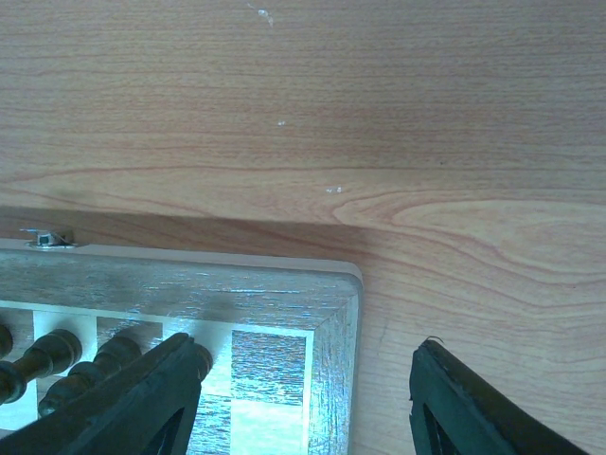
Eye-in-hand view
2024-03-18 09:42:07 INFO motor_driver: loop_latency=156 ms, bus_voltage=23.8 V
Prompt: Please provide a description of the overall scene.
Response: A silver-coloured board with a raised frame and a pattern of light and textured squares lies on a wood-grain surface, with several dark, turned pieces on it at the lower left. A small metal clasp is attached to the far edge of the board. Two dark gripper fingers extend into view from the bottom of the photo.

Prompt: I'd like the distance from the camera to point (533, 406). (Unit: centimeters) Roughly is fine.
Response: 17 cm.

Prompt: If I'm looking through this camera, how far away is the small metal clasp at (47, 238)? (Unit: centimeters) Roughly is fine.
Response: 17 cm.

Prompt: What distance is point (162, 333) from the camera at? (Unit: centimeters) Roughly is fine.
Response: 16 cm.

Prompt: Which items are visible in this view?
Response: A silver chequered board with a metal clasp, several dark game pieces and two dark gripper fingers are visible on a wood-grain surface.

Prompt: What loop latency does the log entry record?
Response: 156 ms

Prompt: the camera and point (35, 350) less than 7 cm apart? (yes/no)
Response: No.

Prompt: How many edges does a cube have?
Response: Twelve edges

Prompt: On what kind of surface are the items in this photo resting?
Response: A wood-grain surface

